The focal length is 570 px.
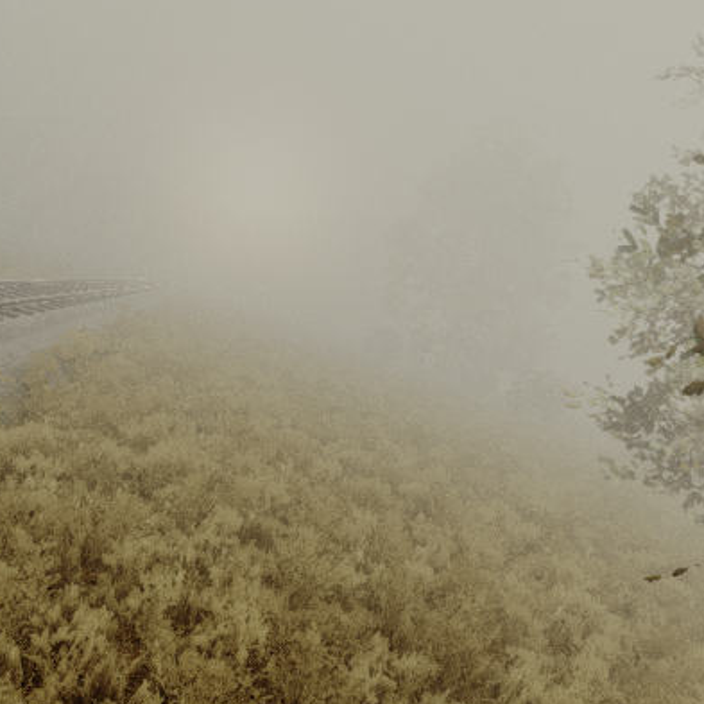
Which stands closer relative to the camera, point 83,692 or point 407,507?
point 83,692

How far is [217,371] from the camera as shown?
14875mm

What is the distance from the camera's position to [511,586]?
23.1ft

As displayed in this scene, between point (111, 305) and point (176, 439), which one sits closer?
point (176, 439)

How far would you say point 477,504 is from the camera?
10.5m

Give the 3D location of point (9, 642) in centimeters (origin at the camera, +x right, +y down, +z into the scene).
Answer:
(-232, 197, 356)

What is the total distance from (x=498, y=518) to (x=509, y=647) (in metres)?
4.23

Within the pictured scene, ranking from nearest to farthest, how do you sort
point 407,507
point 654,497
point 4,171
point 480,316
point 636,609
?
point 636,609
point 407,507
point 654,497
point 480,316
point 4,171

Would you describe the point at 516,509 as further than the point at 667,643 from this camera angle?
Yes

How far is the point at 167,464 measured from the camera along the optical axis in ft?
23.4

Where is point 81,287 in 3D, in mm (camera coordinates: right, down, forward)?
(-11925, -2723, 24900)

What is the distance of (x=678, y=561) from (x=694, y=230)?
6.39 metres

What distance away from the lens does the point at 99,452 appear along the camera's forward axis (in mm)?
6492

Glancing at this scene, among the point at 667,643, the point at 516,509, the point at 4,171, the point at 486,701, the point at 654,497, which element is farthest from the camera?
the point at 4,171

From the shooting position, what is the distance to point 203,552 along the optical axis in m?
5.55

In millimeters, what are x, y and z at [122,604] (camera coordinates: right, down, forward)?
(-1860, 2055, 4347)

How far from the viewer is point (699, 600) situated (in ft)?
29.6

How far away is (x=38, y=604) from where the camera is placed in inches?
151
